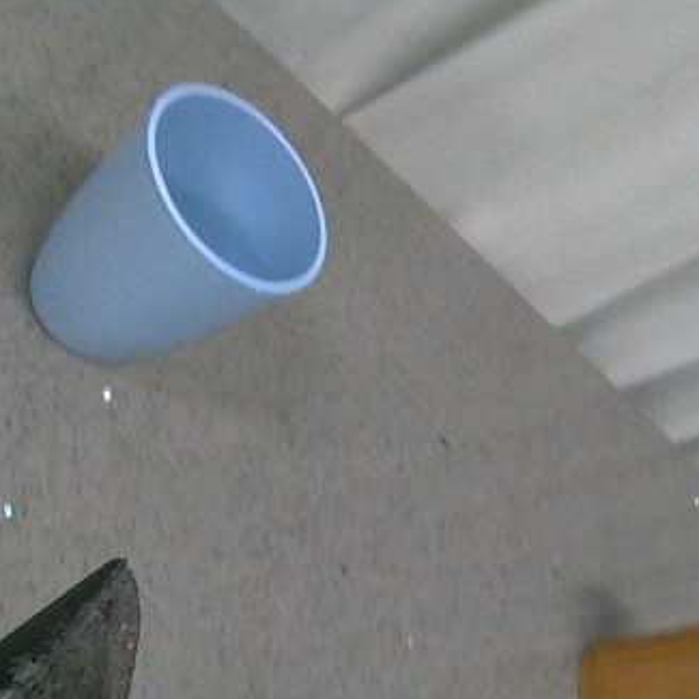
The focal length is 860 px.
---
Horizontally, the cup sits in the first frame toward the left.
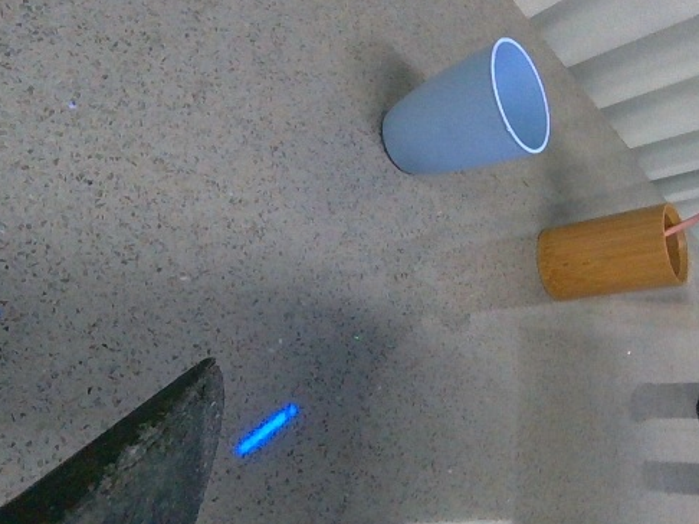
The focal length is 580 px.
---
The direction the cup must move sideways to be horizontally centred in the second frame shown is left.
